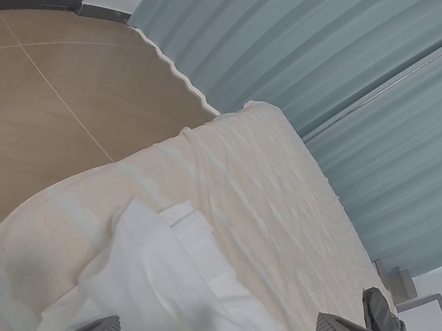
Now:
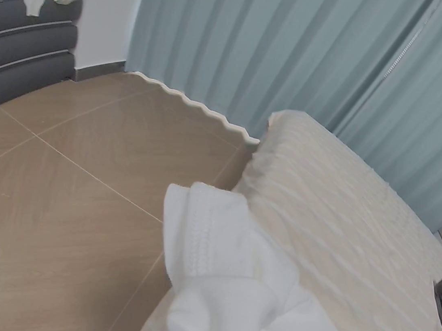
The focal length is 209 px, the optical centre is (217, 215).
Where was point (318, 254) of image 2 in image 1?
[249, 186]
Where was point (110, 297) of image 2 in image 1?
hidden
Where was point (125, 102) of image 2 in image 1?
[115, 48]
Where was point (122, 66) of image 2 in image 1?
[126, 18]
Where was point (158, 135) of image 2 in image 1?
[135, 86]
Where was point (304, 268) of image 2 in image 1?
[230, 185]
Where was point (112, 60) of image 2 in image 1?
[119, 9]
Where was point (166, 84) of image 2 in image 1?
[161, 49]
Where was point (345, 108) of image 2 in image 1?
[318, 120]
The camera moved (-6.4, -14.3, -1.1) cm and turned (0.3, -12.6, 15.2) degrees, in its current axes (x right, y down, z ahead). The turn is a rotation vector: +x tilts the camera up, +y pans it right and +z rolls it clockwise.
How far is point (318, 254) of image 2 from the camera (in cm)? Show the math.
Match in image 1: (249, 186)
Lens distortion: too large to triangulate
Depth by eye ≈ 35.3 cm
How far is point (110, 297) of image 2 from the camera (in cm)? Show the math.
Match in image 1: hidden, so can't triangulate
Depth by eye ≈ 54.1 cm
